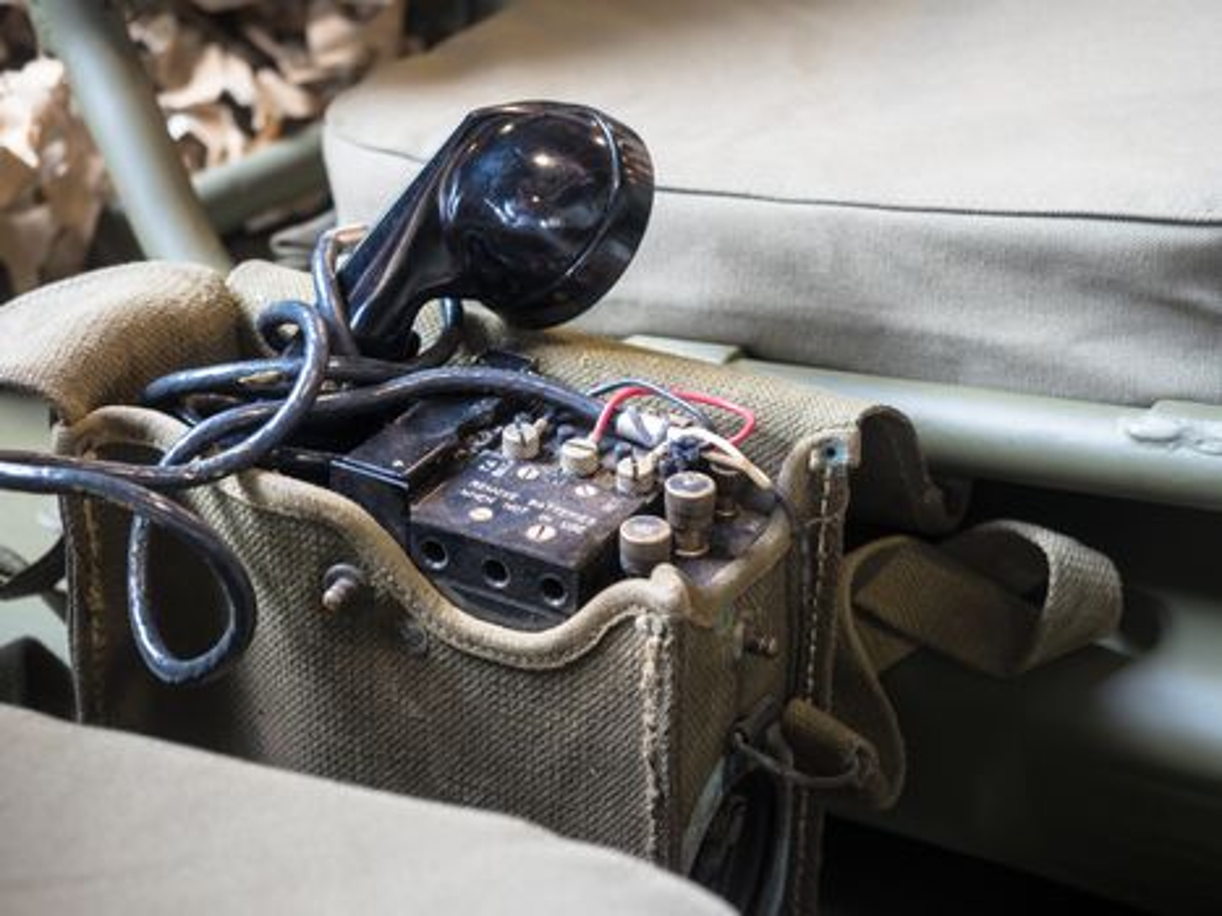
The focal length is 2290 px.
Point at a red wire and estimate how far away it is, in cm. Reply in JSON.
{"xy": [679, 393], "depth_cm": 68.5}
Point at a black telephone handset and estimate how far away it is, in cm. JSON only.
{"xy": [506, 223], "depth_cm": 67.4}
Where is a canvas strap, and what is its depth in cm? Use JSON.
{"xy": [951, 618], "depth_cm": 76.1}
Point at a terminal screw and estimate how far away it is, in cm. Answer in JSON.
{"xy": [692, 511], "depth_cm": 62.0}
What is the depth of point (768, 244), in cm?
78.7
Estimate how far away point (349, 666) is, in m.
0.657
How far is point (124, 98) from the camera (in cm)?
95.7
